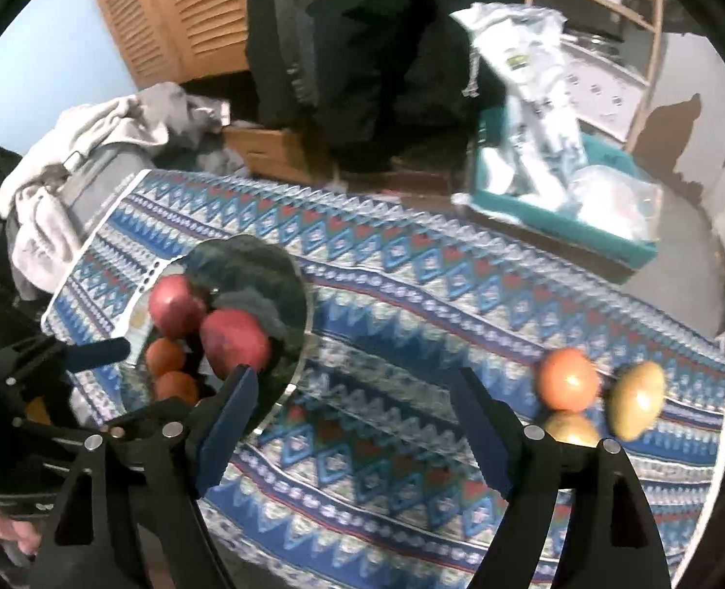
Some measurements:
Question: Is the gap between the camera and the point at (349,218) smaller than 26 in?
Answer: yes

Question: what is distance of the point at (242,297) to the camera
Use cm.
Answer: Approximately 32.7 cm.

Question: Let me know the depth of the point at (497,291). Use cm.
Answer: Close to 28.9 cm.

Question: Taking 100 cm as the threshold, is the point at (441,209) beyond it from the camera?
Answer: no

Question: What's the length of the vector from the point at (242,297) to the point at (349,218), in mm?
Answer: About 157 mm.

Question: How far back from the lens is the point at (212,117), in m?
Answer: 0.710 m.

